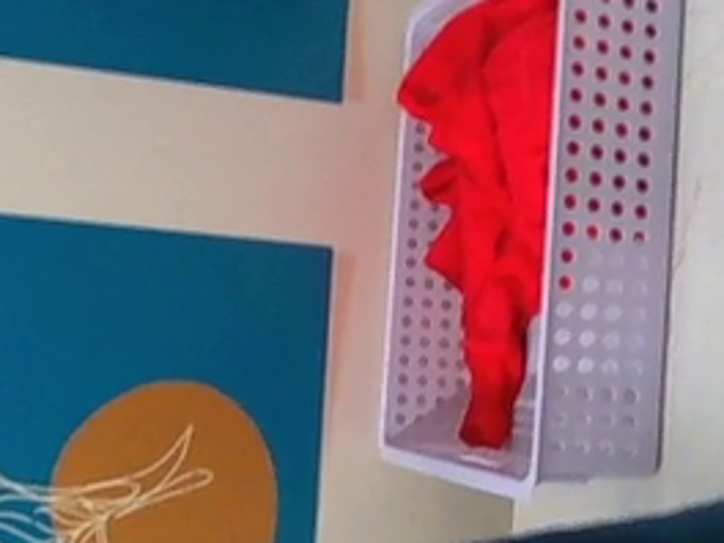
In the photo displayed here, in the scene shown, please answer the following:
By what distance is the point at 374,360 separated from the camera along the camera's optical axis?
2.646 feet

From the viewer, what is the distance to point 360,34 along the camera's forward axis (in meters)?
0.829

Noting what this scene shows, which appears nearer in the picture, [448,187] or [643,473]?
[643,473]

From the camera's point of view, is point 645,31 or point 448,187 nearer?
point 645,31

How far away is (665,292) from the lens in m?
0.604

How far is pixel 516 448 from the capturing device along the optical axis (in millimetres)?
744

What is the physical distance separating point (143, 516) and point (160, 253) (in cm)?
18.5

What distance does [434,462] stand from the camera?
2.279 ft

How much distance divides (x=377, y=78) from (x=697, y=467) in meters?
0.400

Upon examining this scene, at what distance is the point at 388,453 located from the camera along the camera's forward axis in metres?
0.775

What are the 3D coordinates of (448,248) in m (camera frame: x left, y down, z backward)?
(-0.064, -0.016, -0.802)

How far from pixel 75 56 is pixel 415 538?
42.8 centimetres

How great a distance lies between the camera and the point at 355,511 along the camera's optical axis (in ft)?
2.588

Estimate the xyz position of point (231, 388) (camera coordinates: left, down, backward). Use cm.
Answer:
(9.4, 8.4, -77.0)

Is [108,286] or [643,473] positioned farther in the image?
[108,286]

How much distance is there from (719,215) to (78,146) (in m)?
0.431

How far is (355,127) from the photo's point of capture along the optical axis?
0.821m

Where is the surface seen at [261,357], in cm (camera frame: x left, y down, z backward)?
(7.3, 6.3, -77.9)

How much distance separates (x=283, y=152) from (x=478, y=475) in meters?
0.299

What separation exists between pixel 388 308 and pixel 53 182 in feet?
0.842

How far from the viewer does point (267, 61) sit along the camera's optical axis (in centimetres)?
80.4
